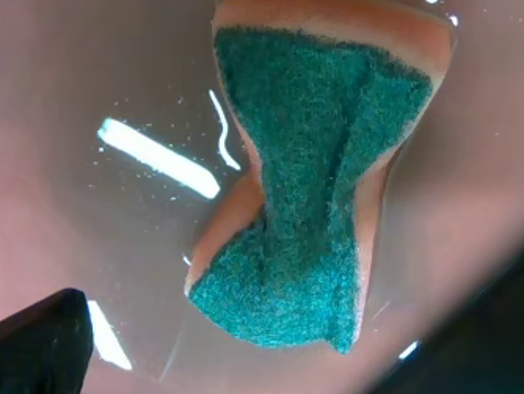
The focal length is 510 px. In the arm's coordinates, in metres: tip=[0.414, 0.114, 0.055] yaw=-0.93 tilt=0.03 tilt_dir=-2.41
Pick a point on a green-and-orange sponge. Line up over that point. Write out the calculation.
Green-and-orange sponge: at (308, 170)
Going straight down, the gripper lands at: (335, 226)
Gap right in the picture ≈ -0.006 m
Gap up in the picture ≈ 0.016 m
Picture right, in the arm's axes = (cos(yaw), sin(yaw)) = (cos(-0.93), sin(-0.93)) = (0.598, -0.802)
Picture up, in the arm's axes = (-sin(yaw), cos(yaw)) = (0.802, 0.598)
Move = gap right × picture right + gap up × picture up = -0.006 × (0.598, -0.802) + 0.016 × (0.802, 0.598) = (0.009, 0.014) m
Target = tip + move = (0.414, 0.114) + (0.009, 0.014) = (0.423, 0.128) m
Length of the move = √(0.009² + 0.014²) = 0.017 m
Lined up to begin with (within 0.02 m)? 0.017 < 0.02, so yes
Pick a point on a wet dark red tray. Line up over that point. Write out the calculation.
Wet dark red tray: at (41, 90)
Going straight down, the gripper lands at: (335, 226)
Gap right in the picture ≈ -0.078 m
Gap up in the picture ≈ 0.022 m
Picture right, in the arm's axes = (cos(yaw), sin(yaw)) = (cos(-0.93), sin(-0.93)) = (0.598, -0.802)
Picture up, in the arm's axes = (-sin(yaw), cos(yaw)) = (0.802, 0.598)
Move = gap right × picture right + gap up × picture up = -0.078 × (0.598, -0.802) + 0.022 × (0.802, 0.598) = (-0.029, 0.076) m
Target = tip + move = (0.414, 0.114) + (-0.029, 0.076) = (0.385, 0.190) m
Length of the move = √((-0.029)² + 0.076²) = 0.081 m
Lined up to begin with (within 0.02 m)? 0.081 ≥ 0.02, so no
